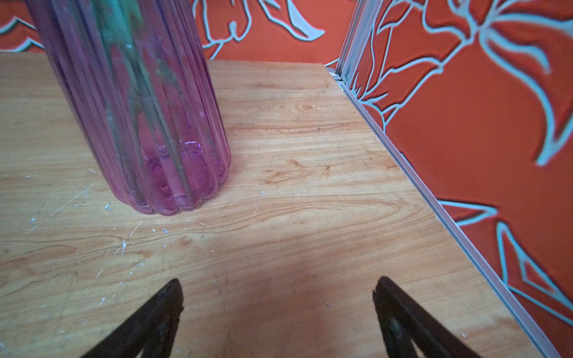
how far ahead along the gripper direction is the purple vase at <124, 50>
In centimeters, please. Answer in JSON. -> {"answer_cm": 5.6}
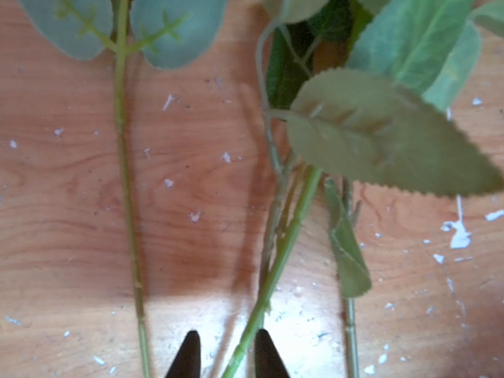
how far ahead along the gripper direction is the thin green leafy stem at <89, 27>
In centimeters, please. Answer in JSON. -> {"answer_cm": 4.7}
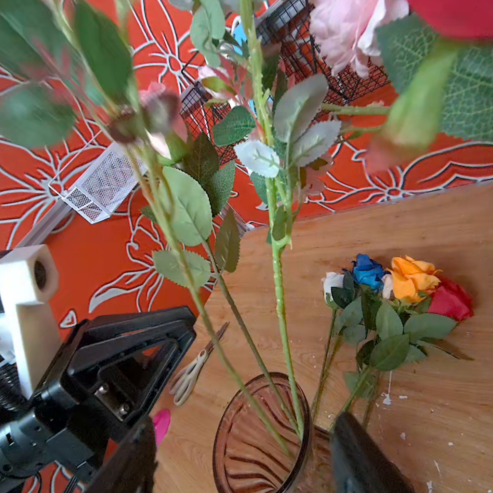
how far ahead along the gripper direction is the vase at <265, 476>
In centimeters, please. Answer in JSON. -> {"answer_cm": 9.7}
